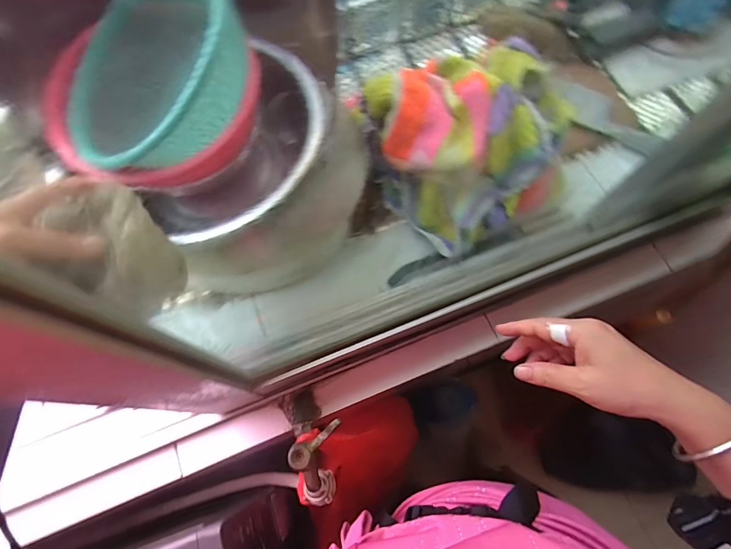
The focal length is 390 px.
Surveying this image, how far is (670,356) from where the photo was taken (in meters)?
1.045

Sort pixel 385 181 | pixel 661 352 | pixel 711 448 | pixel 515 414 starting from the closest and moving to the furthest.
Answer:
pixel 711 448 < pixel 385 181 < pixel 661 352 < pixel 515 414

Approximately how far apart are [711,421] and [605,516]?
3.984 ft

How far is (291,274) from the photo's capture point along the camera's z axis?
1.879ft

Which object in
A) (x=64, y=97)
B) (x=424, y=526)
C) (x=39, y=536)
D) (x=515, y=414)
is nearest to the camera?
(x=424, y=526)

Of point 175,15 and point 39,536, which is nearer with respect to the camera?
point 39,536

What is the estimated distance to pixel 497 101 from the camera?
1.756 ft

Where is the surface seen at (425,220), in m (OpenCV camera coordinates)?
(0.091, -0.083, 0.604)

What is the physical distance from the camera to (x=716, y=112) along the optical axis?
403 mm

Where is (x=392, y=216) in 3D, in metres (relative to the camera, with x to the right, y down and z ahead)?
(0.042, -0.092, 0.623)

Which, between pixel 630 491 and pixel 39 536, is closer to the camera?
pixel 39 536

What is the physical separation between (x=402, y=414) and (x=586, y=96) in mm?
663

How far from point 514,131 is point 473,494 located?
459 millimetres

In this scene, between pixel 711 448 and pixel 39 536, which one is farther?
pixel 39 536

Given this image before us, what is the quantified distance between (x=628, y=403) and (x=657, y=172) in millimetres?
331

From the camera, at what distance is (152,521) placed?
0.594 meters

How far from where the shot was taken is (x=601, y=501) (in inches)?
47.39

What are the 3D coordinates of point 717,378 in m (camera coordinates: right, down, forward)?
(0.867, 0.256, 0.972)

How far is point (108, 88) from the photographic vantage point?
1.587 ft

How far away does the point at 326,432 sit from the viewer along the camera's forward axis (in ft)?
1.459

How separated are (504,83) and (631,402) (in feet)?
1.435

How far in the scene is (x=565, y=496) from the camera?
1245 millimetres

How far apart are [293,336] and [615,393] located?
0.387 meters
